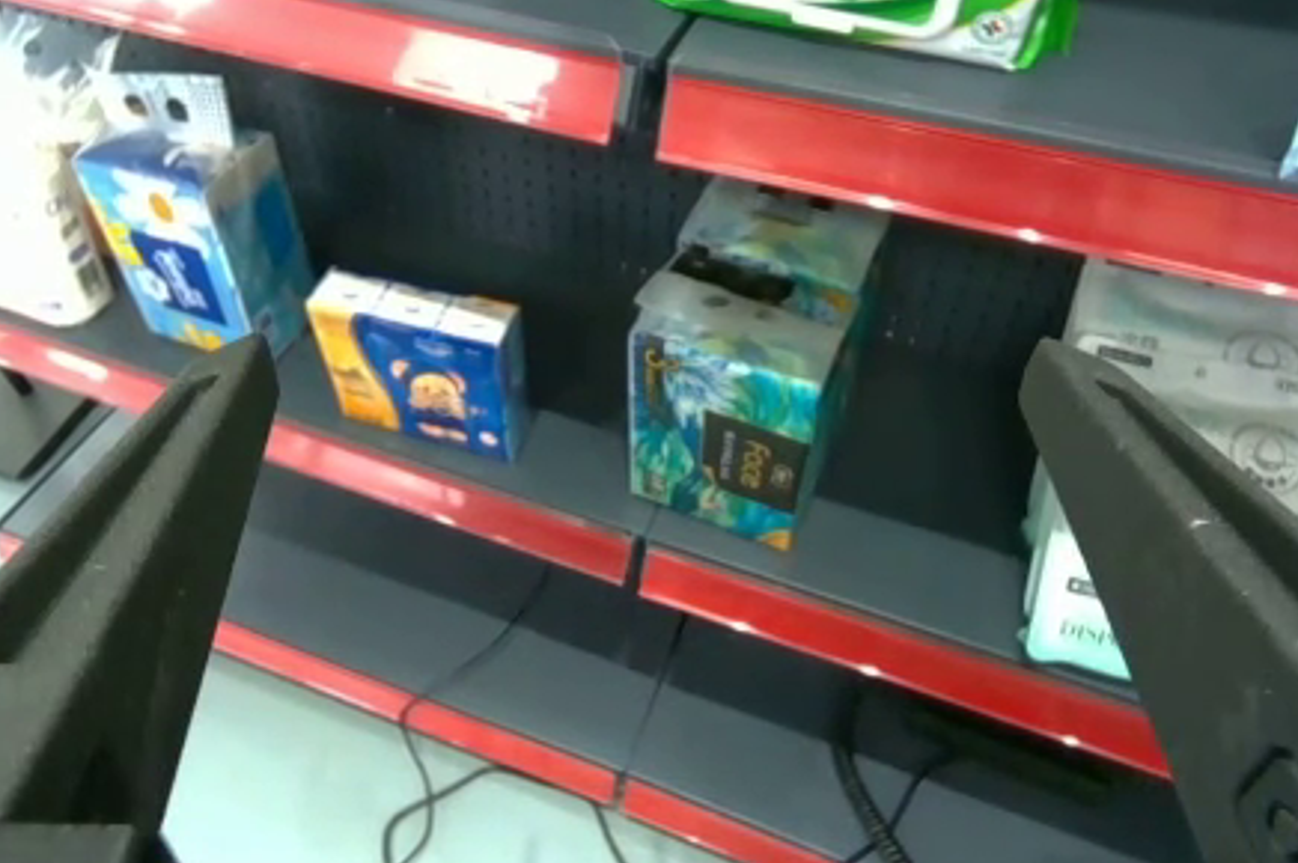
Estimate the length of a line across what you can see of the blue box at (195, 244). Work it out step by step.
True size: about 14.9 cm
Opposite edges: (121, 267), (292, 216)
Size in the image = sqrt((292 - 121)^2 + (267 - 216)^2) = 178 px
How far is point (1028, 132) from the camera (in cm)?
41.3
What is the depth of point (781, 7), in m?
0.457
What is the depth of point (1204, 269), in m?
0.406
